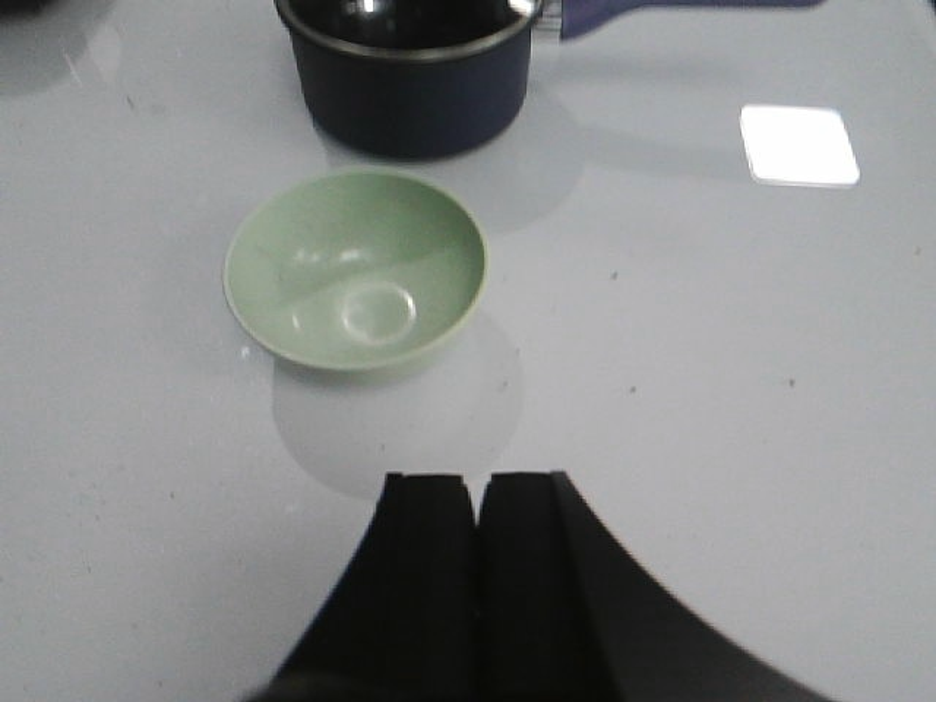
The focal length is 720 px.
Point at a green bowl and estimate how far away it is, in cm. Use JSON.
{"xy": [356, 271], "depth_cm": 44.0}
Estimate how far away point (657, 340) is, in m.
0.41
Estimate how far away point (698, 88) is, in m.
0.54
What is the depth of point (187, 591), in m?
0.34
